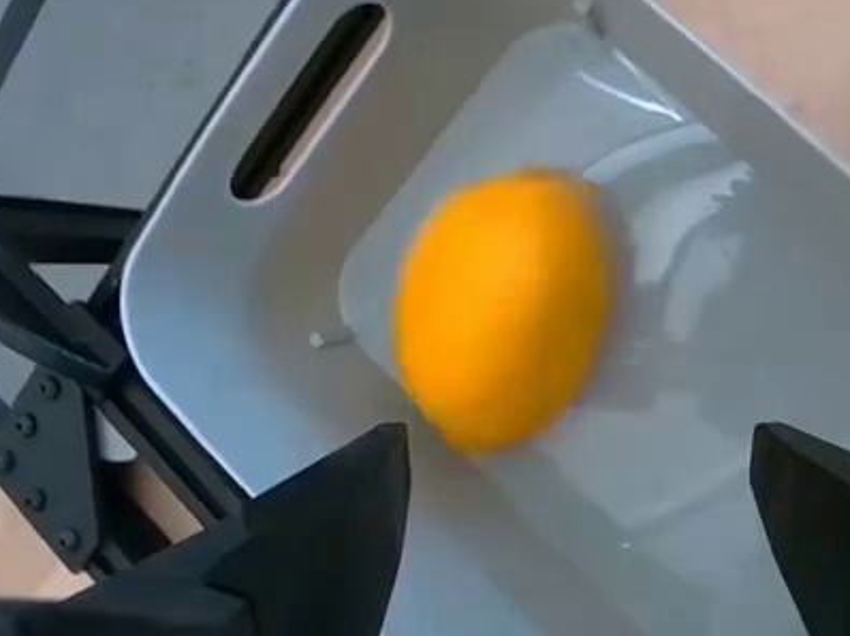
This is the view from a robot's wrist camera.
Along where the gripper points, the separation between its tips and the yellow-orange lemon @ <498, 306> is 6.5 cm.
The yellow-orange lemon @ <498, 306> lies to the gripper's left.
